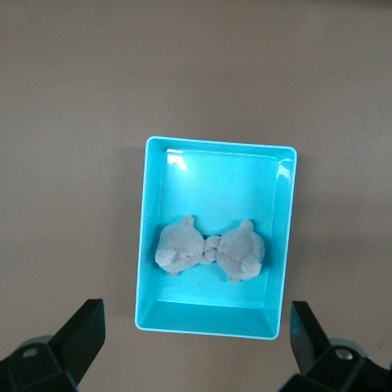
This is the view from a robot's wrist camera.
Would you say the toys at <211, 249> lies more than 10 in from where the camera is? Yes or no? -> yes
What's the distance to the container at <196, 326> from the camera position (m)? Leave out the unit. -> 0.543
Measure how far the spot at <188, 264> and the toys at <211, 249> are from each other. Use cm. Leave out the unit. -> 4.9
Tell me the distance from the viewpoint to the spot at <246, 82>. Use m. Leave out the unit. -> 0.594
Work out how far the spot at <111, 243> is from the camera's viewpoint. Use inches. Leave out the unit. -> 24.7
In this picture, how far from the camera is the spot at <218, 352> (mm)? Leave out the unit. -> 629
